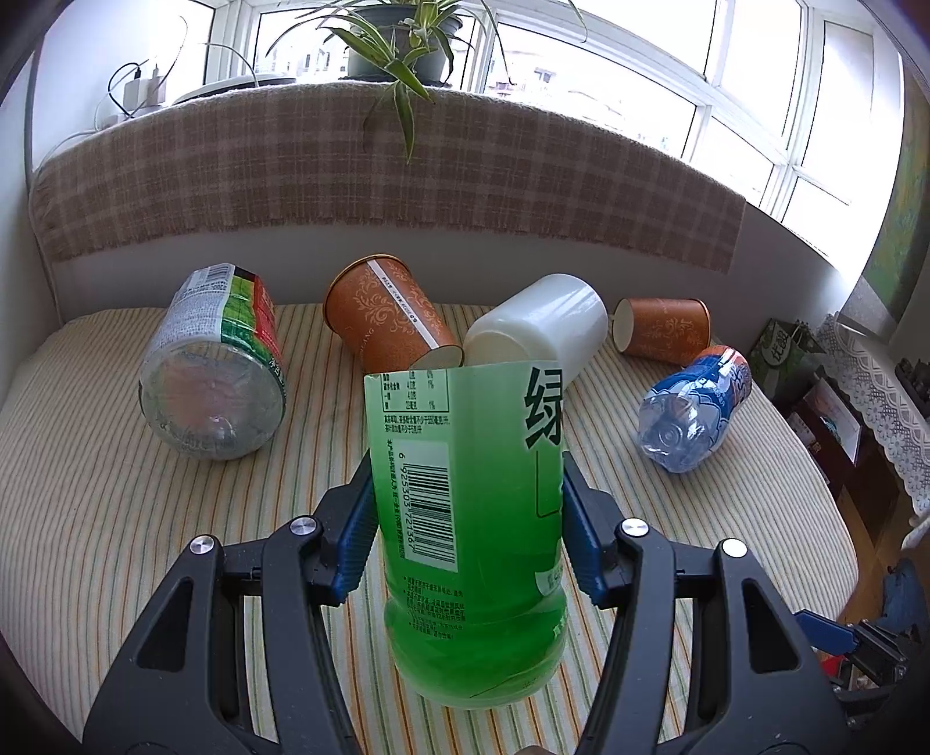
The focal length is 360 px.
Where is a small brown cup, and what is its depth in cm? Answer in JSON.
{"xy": [376, 305], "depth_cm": 20.5}
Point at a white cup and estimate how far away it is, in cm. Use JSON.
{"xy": [557, 318], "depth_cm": 21.0}
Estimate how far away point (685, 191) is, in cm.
32.9
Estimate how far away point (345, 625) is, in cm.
12.0
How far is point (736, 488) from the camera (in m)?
0.21
